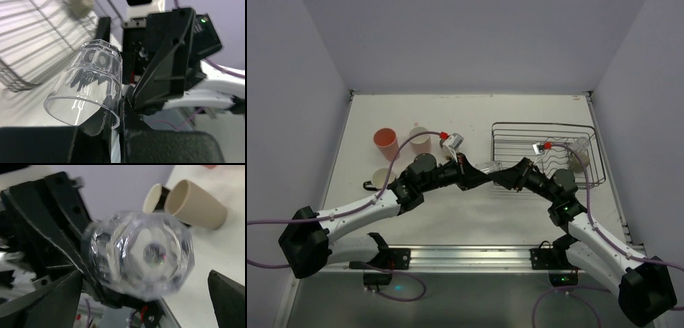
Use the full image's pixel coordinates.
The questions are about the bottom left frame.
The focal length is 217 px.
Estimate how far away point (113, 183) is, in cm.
75.4
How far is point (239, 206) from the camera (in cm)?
40.3
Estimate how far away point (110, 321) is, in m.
0.80
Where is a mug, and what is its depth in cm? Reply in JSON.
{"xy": [155, 199], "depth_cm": 48.7}
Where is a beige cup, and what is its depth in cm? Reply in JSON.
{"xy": [194, 204], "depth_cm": 38.3}
